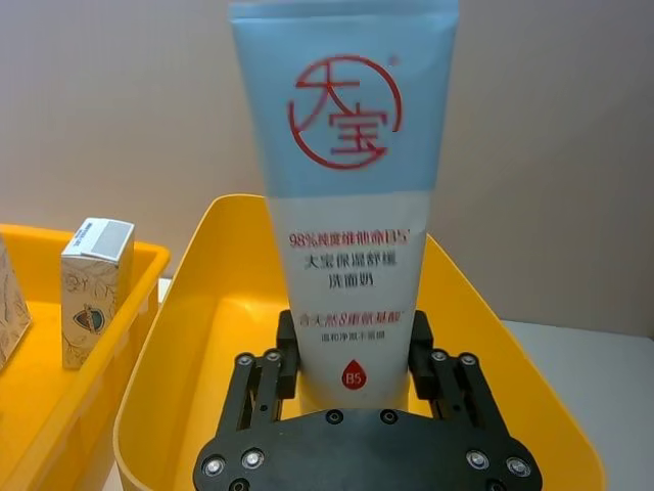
The distance from the camera to point (509, 372) is 24.1 centimeters.
The distance from the camera to point (37, 124) is 36.5 centimeters.
The distance from the camera to point (164, 210) is 40.9 centimeters.
The distance from the camera to point (248, 455) is 11.1 centimeters.
The distance from the camera to point (357, 86) is 10.3 centimeters.
The distance from the camera to point (424, 30) is 9.6 centimeters.
From the viewpoint of this photo, point (442, 402) is 13.8 centimeters away.
The segment joining point (357, 86) and point (442, 402) has a length of 10.6 centimeters.
